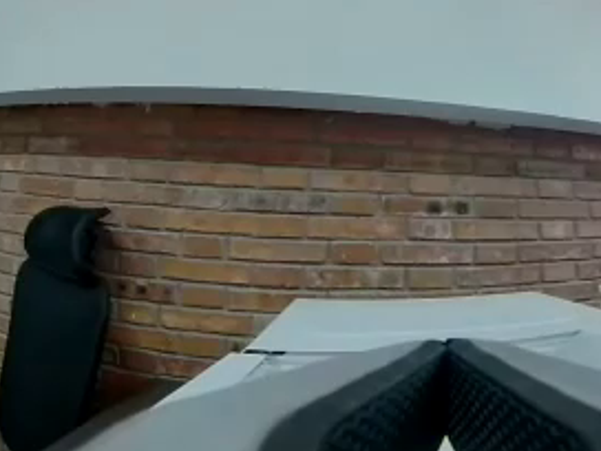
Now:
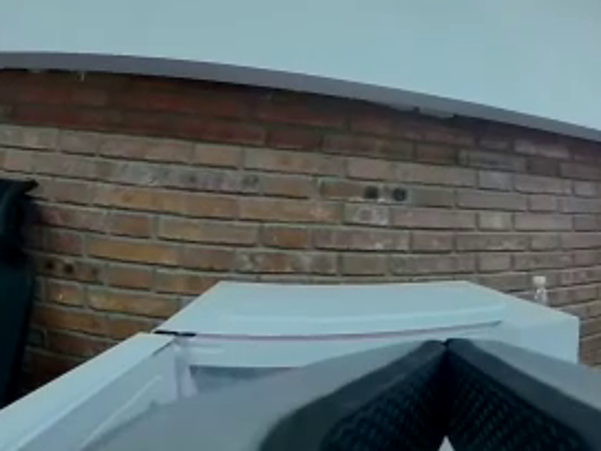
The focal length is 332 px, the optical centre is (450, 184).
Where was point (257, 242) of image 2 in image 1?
[326, 259]
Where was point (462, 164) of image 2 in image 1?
[522, 174]
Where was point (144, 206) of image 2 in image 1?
[215, 229]
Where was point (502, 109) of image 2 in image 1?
[559, 117]
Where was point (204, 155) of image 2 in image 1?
[271, 178]
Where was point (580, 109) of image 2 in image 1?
out of view
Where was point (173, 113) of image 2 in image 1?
[239, 140]
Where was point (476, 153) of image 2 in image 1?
[534, 162]
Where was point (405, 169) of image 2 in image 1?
[466, 182]
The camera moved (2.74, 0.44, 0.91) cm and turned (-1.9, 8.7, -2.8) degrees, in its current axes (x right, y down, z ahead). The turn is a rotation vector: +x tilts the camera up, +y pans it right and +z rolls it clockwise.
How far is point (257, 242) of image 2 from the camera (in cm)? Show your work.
Same point in image 1: (326, 259)
Lens distortion: too large to triangulate
Depth by eye ≈ 69.5 cm
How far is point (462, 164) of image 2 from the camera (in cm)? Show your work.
Same point in image 1: (522, 174)
Lens distortion: small
Without the rotation = (522, 174) rotated by (1.9, -8.7, 2.8) degrees = (471, 166)
Parallax in x = 471 - 462 = 9 px, too small to triangulate
Depth by eye ≈ 92.5 cm
